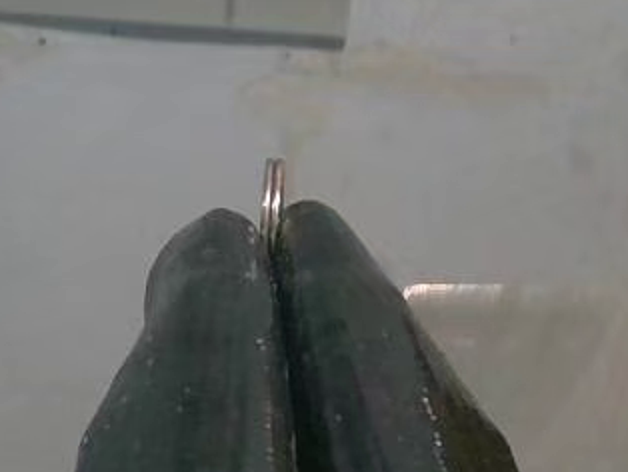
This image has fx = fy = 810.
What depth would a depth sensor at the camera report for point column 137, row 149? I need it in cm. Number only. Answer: 51.9
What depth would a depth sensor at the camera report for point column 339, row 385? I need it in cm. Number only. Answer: 6.6
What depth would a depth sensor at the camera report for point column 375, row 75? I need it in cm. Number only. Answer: 48.1
